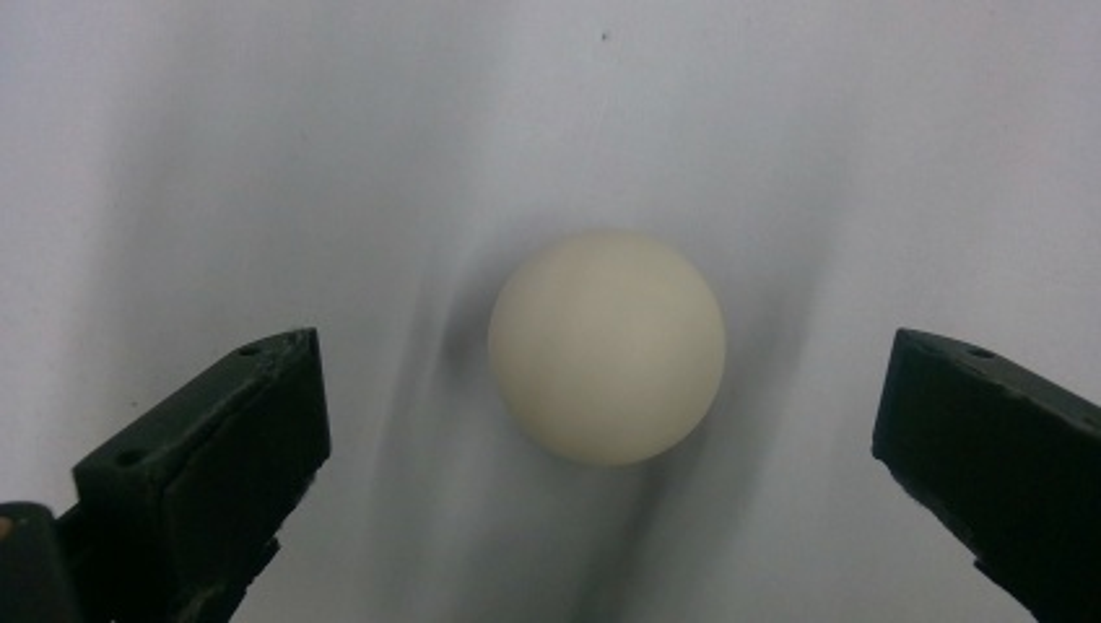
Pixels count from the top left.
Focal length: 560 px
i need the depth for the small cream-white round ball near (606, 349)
approx. 7.8 centimeters
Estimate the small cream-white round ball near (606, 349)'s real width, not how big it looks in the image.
approx. 3.6 centimeters
